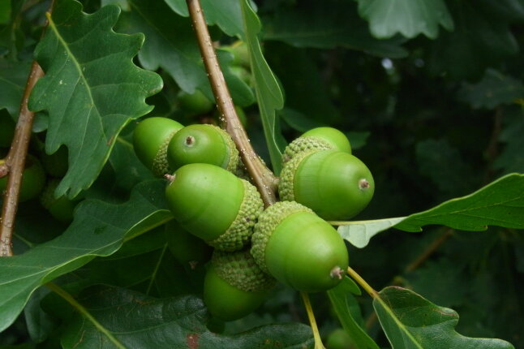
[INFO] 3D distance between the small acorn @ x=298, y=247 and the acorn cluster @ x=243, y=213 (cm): 2.0
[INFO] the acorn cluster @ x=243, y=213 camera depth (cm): 24.5
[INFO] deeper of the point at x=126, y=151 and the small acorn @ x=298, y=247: point at x=126, y=151
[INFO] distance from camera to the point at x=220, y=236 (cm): 24.5
